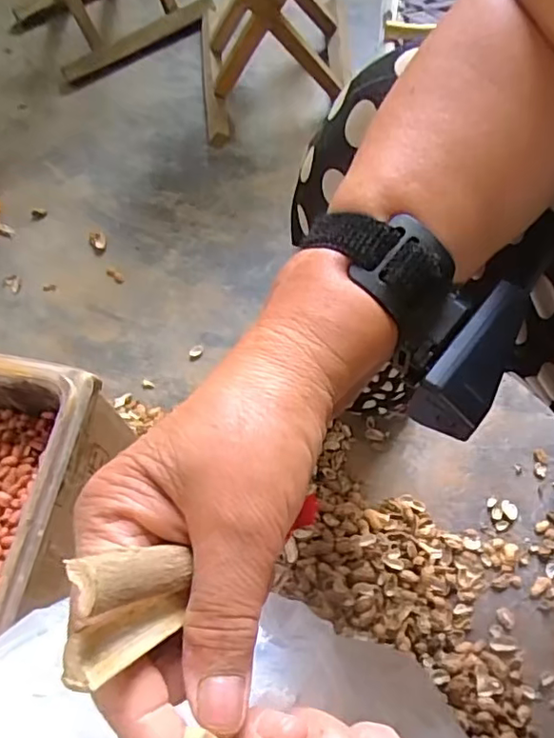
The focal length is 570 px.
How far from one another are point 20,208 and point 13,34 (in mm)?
466

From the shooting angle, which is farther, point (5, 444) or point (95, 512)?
point (5, 444)

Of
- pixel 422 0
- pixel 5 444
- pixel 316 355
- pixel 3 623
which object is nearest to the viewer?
pixel 316 355

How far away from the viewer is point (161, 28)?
1096 millimetres

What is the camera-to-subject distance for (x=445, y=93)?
0.755ft

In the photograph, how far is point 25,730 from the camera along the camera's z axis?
0.25m

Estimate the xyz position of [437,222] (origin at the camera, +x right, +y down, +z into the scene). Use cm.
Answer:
(6.5, -5.8, 22.4)

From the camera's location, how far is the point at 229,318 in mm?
841

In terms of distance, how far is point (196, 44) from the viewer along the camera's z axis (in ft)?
3.67

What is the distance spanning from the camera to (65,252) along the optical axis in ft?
3.00

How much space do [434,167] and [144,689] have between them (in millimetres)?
208

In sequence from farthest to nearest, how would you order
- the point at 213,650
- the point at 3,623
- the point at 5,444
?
the point at 5,444
the point at 3,623
the point at 213,650

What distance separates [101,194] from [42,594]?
0.64 m

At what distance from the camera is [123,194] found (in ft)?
3.20

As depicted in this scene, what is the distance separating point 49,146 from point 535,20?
963 mm

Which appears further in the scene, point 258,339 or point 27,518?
point 27,518

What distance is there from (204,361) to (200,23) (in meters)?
0.70

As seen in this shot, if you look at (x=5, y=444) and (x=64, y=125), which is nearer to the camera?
(x=5, y=444)

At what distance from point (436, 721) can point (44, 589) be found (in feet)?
1.44

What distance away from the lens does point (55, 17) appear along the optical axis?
3.753 ft

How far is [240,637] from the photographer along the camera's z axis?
0.532ft

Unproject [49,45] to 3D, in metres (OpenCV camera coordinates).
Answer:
(-0.425, -0.609, 1.124)

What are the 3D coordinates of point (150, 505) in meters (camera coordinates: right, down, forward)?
(-0.038, 0.042, 0.173)
